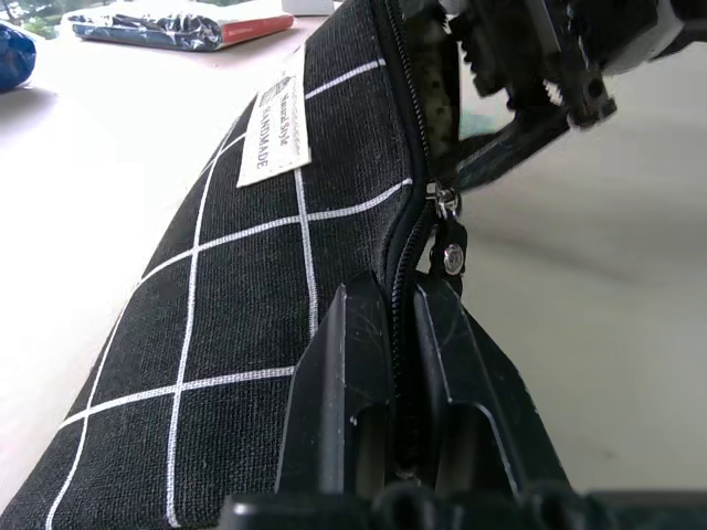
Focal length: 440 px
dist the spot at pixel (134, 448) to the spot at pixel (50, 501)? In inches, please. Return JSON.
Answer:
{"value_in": 1.0}
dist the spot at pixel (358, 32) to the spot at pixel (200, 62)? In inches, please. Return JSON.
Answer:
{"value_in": 13.5}
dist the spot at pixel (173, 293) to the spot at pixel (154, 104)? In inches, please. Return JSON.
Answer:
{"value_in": 10.7}
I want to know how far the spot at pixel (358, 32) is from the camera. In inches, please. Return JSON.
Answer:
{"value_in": 5.4}
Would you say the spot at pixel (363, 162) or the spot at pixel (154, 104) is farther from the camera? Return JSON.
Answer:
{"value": "spot at pixel (154, 104)"}
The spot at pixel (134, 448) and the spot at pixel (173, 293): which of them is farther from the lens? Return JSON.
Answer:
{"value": "spot at pixel (173, 293)"}
